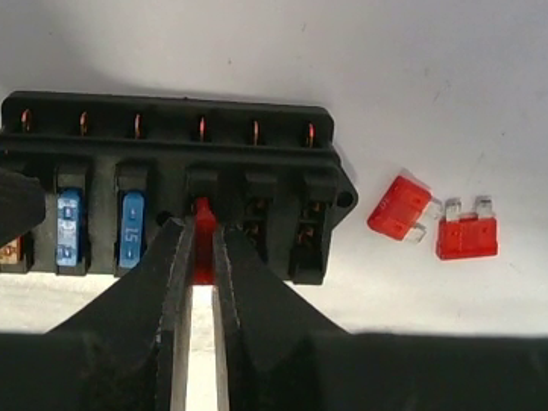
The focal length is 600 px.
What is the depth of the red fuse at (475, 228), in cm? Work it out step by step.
True size ≈ 1.8 cm
Edge pixels: (439, 230), (497, 227)
Apparent size = √((497 − 439)² + (230 − 227)²) = 58 px
Depth = focal length × true size ÷ apparent size = 600 × 1.8 ÷ 58 = 18.6 cm
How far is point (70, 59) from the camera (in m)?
0.170
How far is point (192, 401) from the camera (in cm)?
21.3
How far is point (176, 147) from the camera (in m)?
0.158
